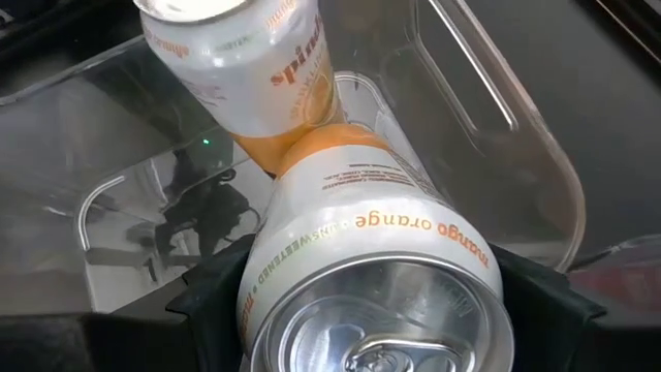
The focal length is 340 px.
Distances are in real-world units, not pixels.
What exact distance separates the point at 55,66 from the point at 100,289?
0.574ft

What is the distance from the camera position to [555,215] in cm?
19.6

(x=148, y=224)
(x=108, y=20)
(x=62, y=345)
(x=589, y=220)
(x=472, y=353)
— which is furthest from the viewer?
(x=108, y=20)

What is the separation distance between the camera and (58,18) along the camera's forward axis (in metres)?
0.263

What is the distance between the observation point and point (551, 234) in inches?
7.65

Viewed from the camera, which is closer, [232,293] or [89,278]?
[232,293]

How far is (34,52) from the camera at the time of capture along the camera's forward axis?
0.844 feet

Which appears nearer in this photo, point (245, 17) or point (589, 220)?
point (245, 17)

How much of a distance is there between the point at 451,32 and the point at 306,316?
23.1cm

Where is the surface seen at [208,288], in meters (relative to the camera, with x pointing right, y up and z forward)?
(-0.025, -0.020, 0.067)

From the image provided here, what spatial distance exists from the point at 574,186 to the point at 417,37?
13.9cm

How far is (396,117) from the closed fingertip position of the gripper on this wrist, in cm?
13.2

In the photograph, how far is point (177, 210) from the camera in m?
0.220

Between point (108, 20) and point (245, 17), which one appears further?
point (108, 20)

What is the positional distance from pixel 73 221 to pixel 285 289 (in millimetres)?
232

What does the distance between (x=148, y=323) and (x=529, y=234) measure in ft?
0.677

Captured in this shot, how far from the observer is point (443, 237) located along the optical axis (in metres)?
0.066

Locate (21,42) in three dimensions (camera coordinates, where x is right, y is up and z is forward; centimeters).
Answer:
(-24.3, 11.5, 26.1)

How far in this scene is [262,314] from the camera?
6.5 centimetres

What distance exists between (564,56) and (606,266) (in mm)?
135

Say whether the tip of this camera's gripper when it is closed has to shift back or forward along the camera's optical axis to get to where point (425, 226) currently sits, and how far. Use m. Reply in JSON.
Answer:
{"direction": "back", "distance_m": 0.044}

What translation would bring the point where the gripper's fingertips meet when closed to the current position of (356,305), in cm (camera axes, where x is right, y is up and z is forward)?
(-0.6, -0.4, -4.4)

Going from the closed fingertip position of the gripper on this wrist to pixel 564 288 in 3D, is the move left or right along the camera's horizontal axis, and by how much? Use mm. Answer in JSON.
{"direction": "right", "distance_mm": 39}

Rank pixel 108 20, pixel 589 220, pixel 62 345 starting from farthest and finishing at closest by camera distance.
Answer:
pixel 108 20, pixel 589 220, pixel 62 345

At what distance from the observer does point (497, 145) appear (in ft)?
0.686

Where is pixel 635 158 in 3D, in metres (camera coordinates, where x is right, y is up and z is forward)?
(0.184, 0.019, 0.200)

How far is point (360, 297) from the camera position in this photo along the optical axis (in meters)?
0.064
